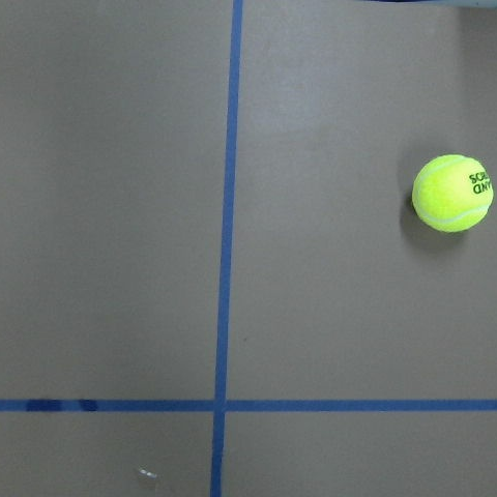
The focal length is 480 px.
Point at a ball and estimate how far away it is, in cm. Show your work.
Pixel: (454, 194)
Edges: (412, 193), (493, 193)
Size in pixels = 493 - 412 = 81 px
Real size: about 6.6 cm
Distance from the camera = focal length * real size / size in pixels = 480 * 6.6 / 81 = 39.1 cm
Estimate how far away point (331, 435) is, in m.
0.42
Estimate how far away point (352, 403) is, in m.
0.42
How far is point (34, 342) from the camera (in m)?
0.41
